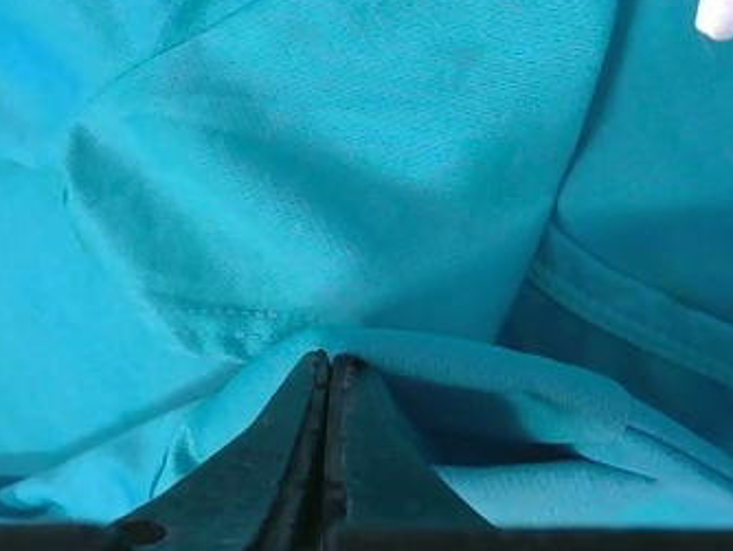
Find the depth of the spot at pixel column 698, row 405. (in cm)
The spot at pixel column 698, row 405 sits about 19.7cm away.

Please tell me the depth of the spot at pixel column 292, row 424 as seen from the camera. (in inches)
Estimated at 4.2in.

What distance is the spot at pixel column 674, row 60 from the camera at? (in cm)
The spot at pixel column 674, row 60 sits about 17.6cm away.

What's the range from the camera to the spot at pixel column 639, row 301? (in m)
0.198m, roughly.

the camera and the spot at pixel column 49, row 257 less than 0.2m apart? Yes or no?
no

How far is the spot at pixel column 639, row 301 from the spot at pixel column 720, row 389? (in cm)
About 2.6cm.

